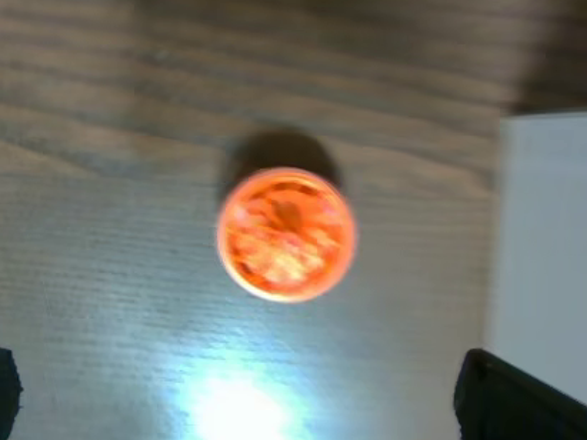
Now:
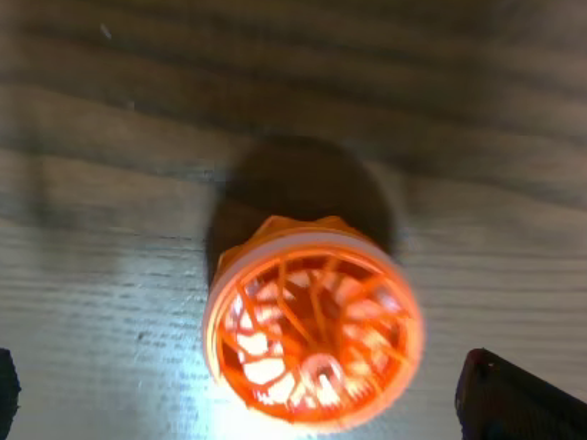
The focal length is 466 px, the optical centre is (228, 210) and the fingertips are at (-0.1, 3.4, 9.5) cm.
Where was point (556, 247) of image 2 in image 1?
[440, 192]
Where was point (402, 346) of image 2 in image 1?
[341, 239]
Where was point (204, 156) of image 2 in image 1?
[219, 132]
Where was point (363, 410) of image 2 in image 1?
[318, 283]
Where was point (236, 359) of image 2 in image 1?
[237, 251]
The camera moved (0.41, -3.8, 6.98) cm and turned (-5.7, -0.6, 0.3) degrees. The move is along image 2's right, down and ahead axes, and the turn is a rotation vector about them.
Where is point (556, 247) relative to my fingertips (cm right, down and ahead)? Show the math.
Same point in image 1: (440, 192)
Lens distortion: small
With the camera's turn undone = (440, 192) rotated by (5.7, 0.6, -0.3) degrees = (448, 144)
Disparity in x = 448 − 556 = -108 px
Pixels from centre = 448 − 228 = 220 px
Depth = (focal length × move right − pixels from centre × move ahead) / disparity = (466 × 0.41 − 220 × 6.98) / (-108) = (191.06 − 1535.6) / (-108) = -1344.54 / (-108) = 12.4 cm
Right of the camera = (x − centre x) × depth / focal length = (556 − 228) × 12.4 / 466 = 8.7 cm
Down from the camera = (y − centre y) × depth / focal length = (247 − 210) × 12.4 / 466 = 1.0 cm
Offset = (right, down, depth) − fingertips = (8.7, 1.0, 12.4) − (-0.1, 3.4, 9.5) = (8.8, -2.4, 2.9) cm
Would the fingertips close on that exact spot? no
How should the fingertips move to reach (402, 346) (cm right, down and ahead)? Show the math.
Same point in image 1: (341, 239)
Lens distortion: small
With the camera's turn undone = (341, 239) rotated by (5.7, 0.6, -0.3) degrees = (346, 192)
Disparity in y = 192 − 346 = -154 px
Pixels from centre = 192 − 210 = -18 px
Depth = (focal length × move down − pixels from centre × move ahead) / disparity = (466 × (-3.8) − (-18) × 6.98) / (-154) = (-1770.8 − (-125.64)) / (-154) = -1645.16 / (-154) = 10.7 cm
Right of the camera = (x − centre x) × depth / focal length = (402 − 228) × 10.7 / 466 = 4.0 cm
Down from the camera = (y − centre y) × depth / focal length = (346 − 210) × 10.7 / 466 = 3.1 cm
Offset = (right, down, depth) − fingertips = (4.0, 3.1, 10.7) − (-0.1, 3.4, 9.5) = (4.1, -0.3, 1.2) cm
Would the fingertips close on that exact spot? maybe
